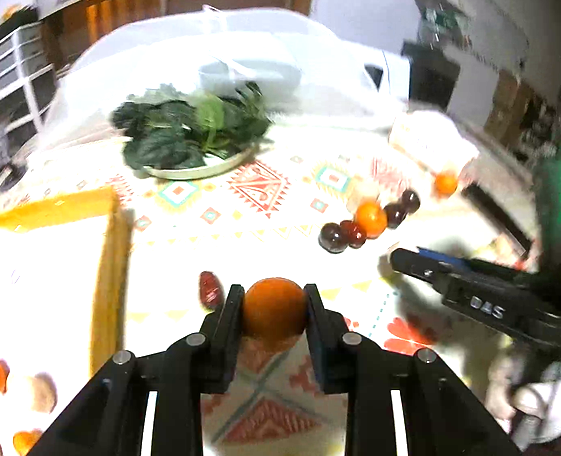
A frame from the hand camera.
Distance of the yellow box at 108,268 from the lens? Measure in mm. ~154 mm
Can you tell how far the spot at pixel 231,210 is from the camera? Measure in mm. ~247 mm
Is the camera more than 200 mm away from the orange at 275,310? no
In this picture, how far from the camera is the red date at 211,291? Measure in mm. ~168 mm
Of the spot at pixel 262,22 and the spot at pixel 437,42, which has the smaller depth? the spot at pixel 262,22
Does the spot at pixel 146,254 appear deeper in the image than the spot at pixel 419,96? no
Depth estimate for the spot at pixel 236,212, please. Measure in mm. ~246 mm
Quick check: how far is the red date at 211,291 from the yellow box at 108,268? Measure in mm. ~83 mm
